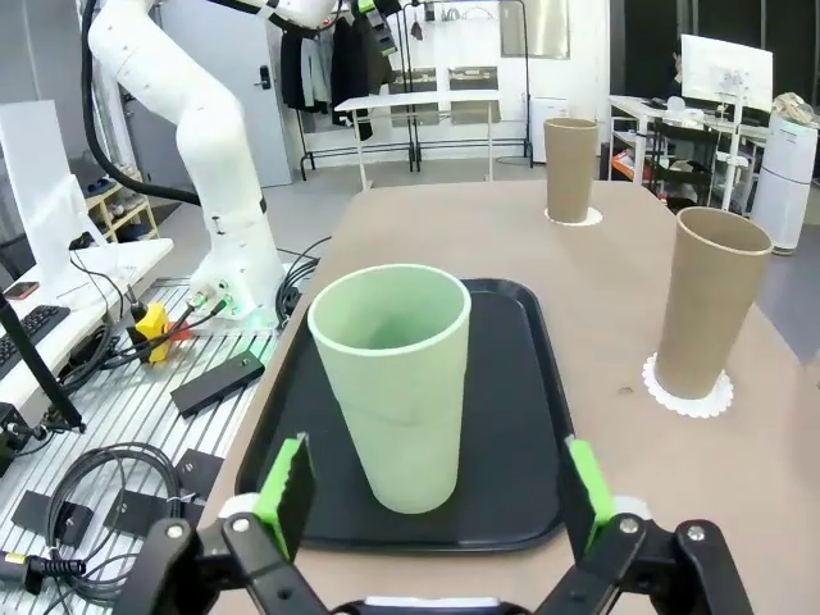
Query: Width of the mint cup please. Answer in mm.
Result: approx. 74 millimetres
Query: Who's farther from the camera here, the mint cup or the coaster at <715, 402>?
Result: the coaster
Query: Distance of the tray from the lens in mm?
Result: approx. 306 millimetres
